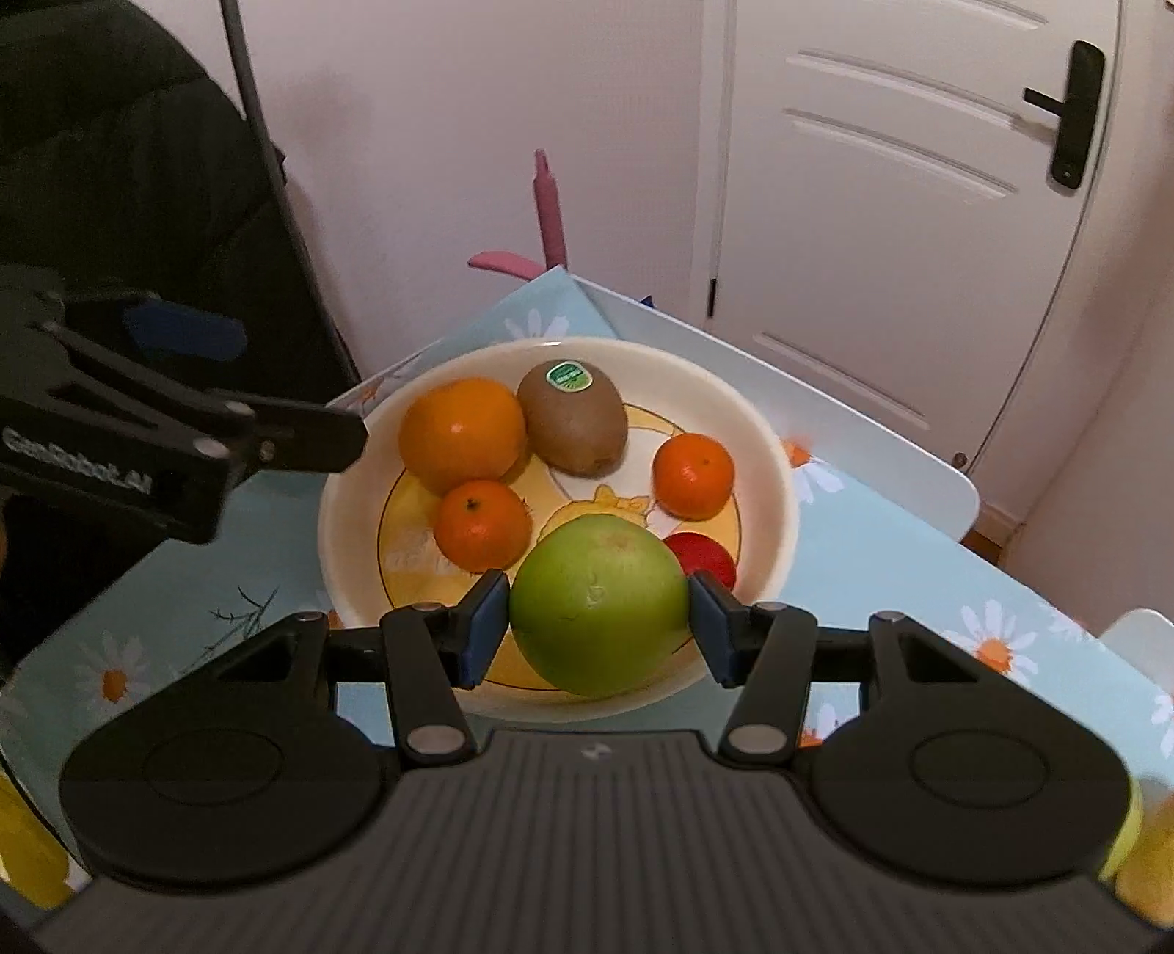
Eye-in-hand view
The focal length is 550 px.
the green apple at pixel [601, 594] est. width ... 4.4 cm
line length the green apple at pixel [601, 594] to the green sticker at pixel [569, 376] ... 15.0 cm
